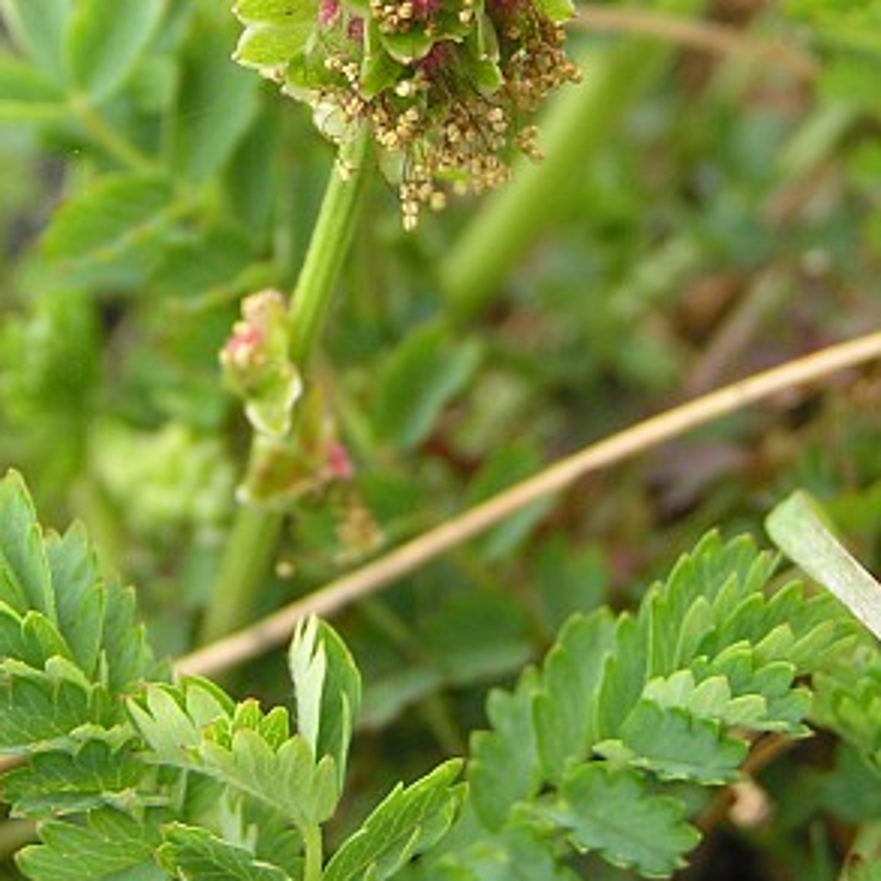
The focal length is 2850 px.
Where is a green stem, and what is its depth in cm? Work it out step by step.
Position in the image: (305, 338)
Endpoints: (214, 638), (365, 133)
Span in the image = sqrt((365 - 214)**2 + (638 - 133)**2) = 527 px
Actual span ~ 1.9 cm
Distance from the camera = focal length * actual span / span in the image = 2850 * 1.9 / 527 = 10.3 cm
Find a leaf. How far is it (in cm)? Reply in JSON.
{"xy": [19, 717], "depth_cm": 9.2}
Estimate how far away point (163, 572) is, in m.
0.124
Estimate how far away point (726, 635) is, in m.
0.095
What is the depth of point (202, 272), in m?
0.117
